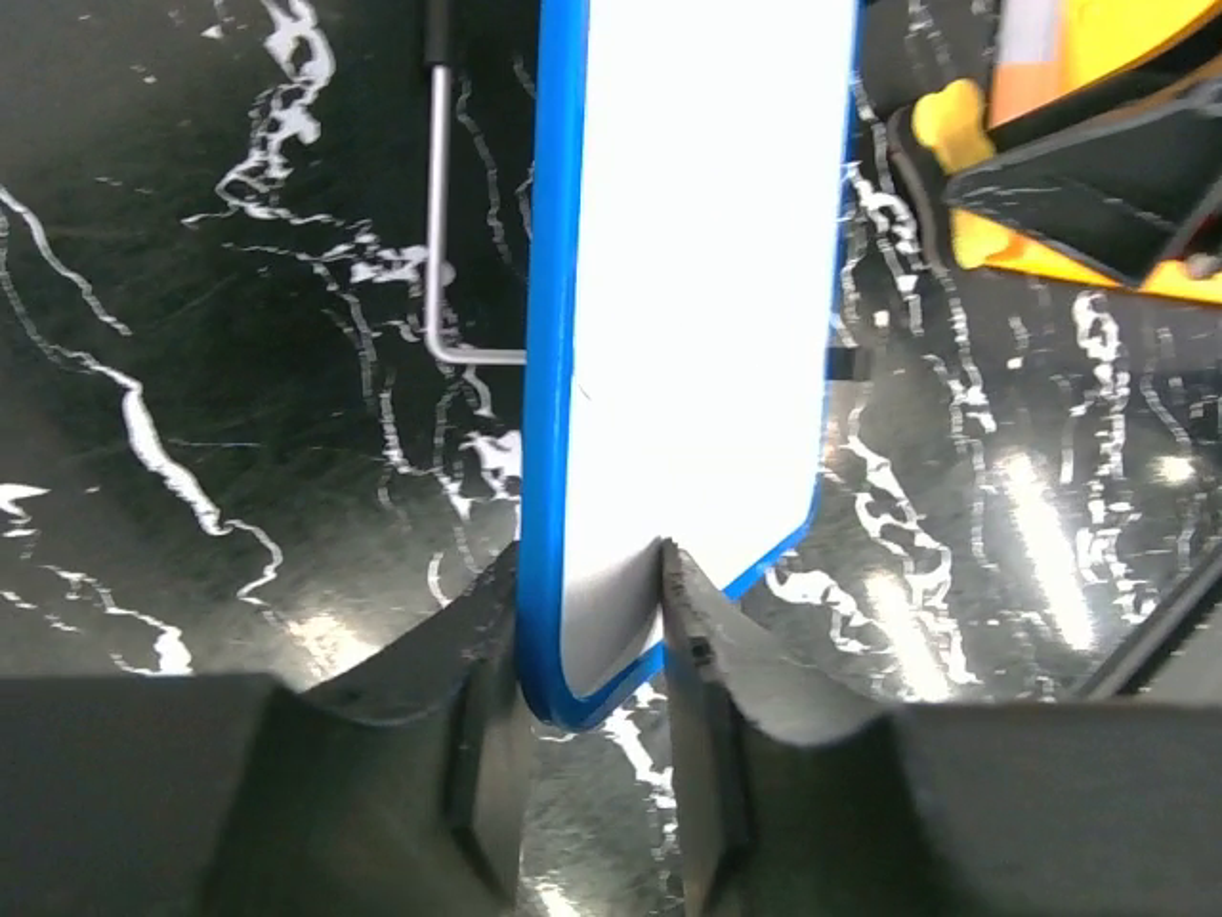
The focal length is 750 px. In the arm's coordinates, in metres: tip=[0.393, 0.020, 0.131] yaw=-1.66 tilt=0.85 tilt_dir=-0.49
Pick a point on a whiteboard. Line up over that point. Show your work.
Whiteboard: pixel (694, 125)
Spot straight below the gripper: (604, 562)
Offset right in the picture ~ 0.017 m
Offset up in the picture ~ 0.087 m
Picture right, in the arm's axes = (cos(yaw), sin(yaw)) = (cos(-1.66), sin(-1.66)) = (-0.089, -0.996)
Picture up, in the arm's axes = (-sin(yaw), cos(yaw)) = (0.996, -0.089)
Move = offset right * picture right + offset up * picture up = 0.017 * (-0.089, -0.996) + 0.087 * (0.996, -0.089) = (0.085, -0.025) m
Goal = tip + move = (0.393, 0.020) + (0.085, -0.025) = (0.478, -0.005) m
Distance to move = sqrt(0.085**2 + (-0.025)**2) = 0.089 m
Lined up before moving (within 0.02 m)? 0.089 >= 0.02, so no
